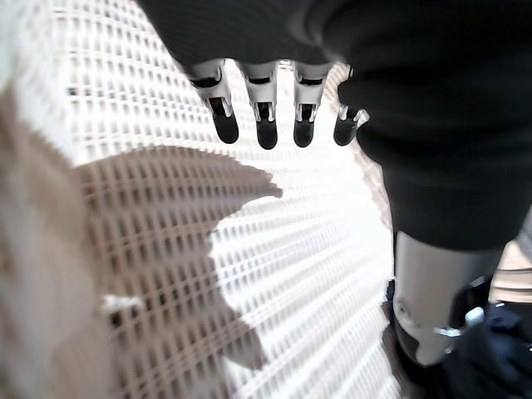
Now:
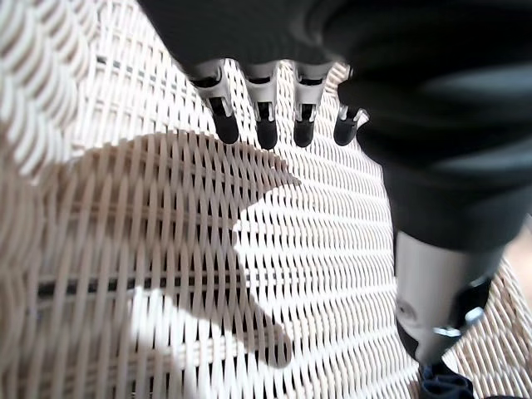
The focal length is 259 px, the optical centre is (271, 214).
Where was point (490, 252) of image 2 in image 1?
on the gripper
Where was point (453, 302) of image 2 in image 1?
on the gripper
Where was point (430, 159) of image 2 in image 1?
on the gripper
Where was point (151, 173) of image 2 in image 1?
[151, 174]
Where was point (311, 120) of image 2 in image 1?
on the gripper
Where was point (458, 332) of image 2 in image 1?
on the gripper
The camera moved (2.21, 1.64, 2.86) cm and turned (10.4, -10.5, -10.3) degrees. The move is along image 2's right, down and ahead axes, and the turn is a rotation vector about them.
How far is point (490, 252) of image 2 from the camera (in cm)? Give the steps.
In image 1: it moves with the camera, so can't triangulate
Depth ≈ 5.8 cm
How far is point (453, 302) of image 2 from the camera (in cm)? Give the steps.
In image 1: it moves with the camera, so can't triangulate
Depth ≈ 6.9 cm
